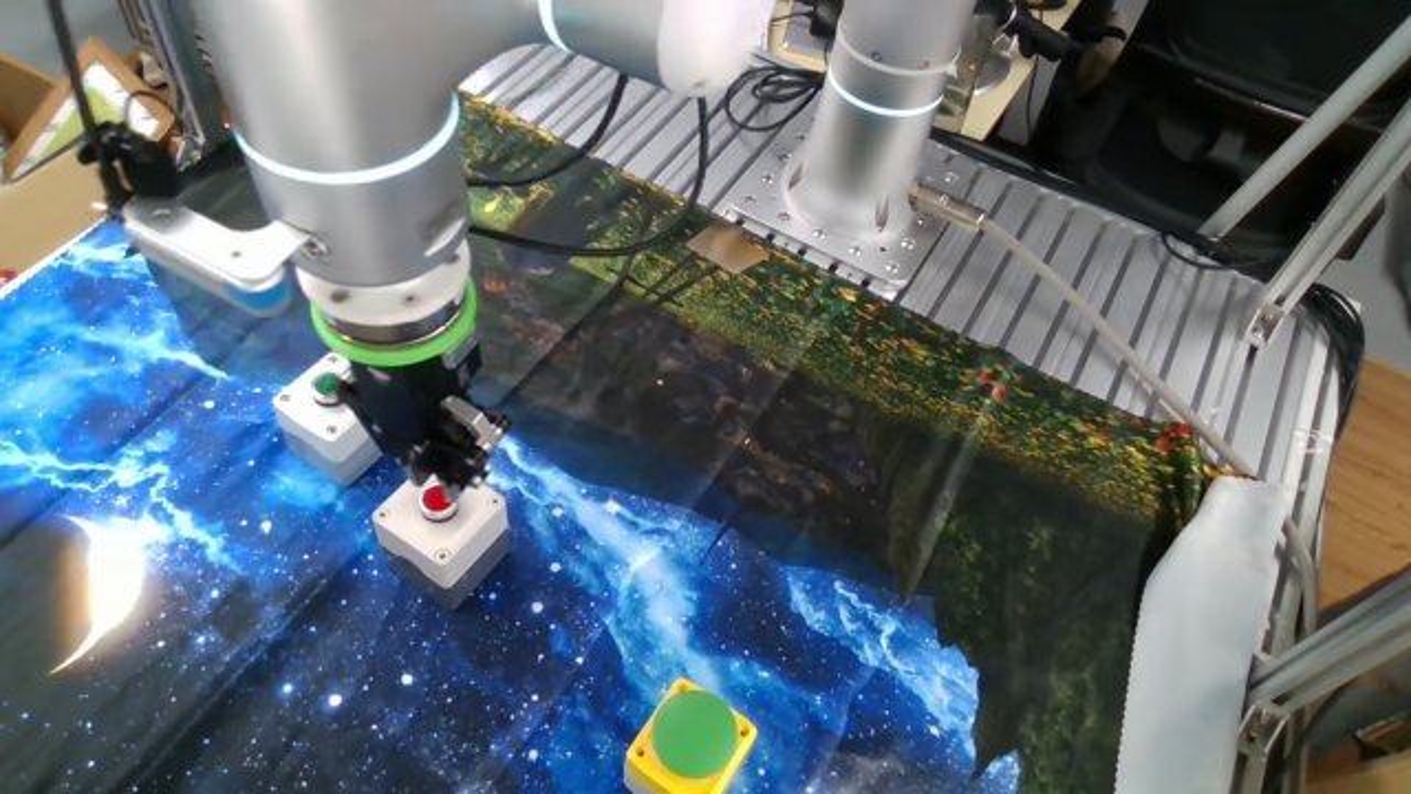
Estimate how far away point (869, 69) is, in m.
0.99
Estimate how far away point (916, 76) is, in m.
0.98
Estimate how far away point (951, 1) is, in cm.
92.2
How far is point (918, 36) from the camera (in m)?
0.95
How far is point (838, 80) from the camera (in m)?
1.03
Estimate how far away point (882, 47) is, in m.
0.97
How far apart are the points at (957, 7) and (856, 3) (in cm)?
9.7
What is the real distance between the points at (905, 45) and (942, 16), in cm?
4.2
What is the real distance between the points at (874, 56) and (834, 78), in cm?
6.8
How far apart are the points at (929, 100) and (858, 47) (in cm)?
9.6
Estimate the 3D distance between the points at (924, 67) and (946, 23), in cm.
4.8
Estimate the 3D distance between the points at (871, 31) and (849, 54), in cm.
4.0
